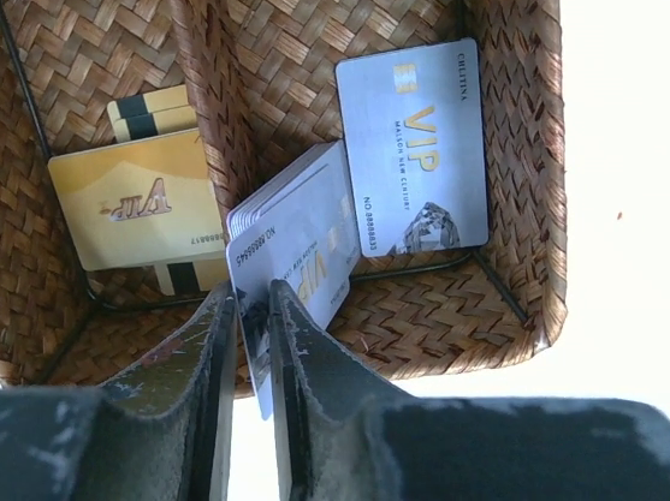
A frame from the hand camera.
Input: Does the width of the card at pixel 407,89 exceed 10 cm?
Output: No.
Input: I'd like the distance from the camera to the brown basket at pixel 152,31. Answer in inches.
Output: I'd estimate 8.3 in.
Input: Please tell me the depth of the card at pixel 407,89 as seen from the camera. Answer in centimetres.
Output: 20.5 cm, roughly.
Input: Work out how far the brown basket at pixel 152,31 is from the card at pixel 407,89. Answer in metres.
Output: It's about 0.105 m.
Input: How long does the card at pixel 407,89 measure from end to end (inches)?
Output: close to 3.3 in
